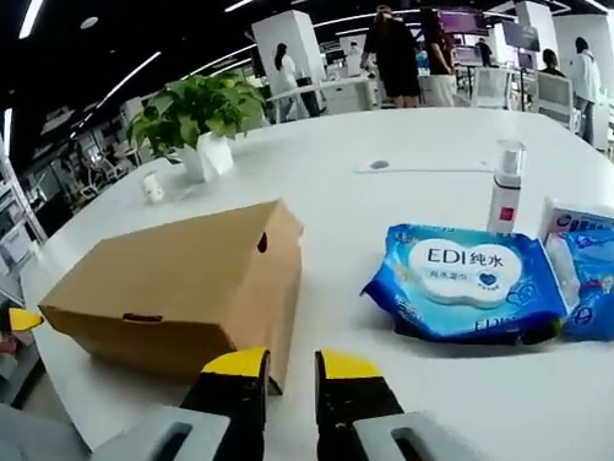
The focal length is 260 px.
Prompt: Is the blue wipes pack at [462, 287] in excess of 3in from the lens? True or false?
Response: true

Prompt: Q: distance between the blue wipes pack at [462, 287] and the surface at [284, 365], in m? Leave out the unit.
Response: 0.16

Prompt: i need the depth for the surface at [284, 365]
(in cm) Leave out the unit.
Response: 19

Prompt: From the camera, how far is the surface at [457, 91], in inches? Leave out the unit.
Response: 83

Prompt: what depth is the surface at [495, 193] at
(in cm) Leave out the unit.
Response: 21

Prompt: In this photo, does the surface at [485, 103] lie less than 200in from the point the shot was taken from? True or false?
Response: true

